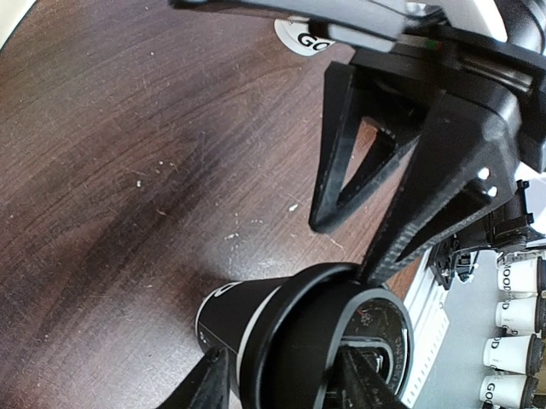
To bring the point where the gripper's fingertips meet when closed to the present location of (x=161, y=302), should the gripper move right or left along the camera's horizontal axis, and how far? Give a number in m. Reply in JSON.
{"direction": "left", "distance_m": 0.079}

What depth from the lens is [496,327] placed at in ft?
1.674

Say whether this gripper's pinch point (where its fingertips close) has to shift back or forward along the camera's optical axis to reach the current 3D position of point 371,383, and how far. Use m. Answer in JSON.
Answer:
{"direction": "back", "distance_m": 0.027}

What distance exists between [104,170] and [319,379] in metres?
0.172

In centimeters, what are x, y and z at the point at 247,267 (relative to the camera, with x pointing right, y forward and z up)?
(-2.4, 20.9, -4.0)

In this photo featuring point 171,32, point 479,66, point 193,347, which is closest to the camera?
point 479,66

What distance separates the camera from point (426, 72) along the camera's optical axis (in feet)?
0.263

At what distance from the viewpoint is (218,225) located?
20.2 centimetres

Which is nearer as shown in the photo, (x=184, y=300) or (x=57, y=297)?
(x=57, y=297)

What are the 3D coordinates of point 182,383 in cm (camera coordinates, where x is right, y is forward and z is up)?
(-2.7, 6.6, -4.7)

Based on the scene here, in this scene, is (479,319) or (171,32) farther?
(479,319)

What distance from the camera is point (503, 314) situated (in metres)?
0.495

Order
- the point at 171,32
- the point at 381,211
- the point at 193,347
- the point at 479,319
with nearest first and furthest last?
the point at 193,347 < the point at 171,32 < the point at 381,211 < the point at 479,319

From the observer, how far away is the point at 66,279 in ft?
0.454

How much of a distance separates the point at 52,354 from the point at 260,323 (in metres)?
0.147

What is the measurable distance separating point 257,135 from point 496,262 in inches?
25.03

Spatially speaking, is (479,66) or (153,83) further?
(153,83)

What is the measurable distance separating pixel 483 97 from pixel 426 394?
1.347ft

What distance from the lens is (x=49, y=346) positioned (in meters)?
0.124

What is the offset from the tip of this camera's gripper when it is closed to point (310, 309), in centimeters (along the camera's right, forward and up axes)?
(0.9, 0.0, 2.0)

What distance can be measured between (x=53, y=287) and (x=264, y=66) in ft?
0.822

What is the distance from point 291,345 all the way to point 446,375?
0.429 m

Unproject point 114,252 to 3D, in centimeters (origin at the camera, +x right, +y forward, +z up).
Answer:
(-10.4, 15.9, -2.5)

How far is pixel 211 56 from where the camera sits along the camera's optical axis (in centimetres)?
21.9

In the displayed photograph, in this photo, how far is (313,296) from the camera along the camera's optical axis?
0.322 feet

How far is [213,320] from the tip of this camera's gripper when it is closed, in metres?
0.062

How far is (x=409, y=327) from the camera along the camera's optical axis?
0.361ft
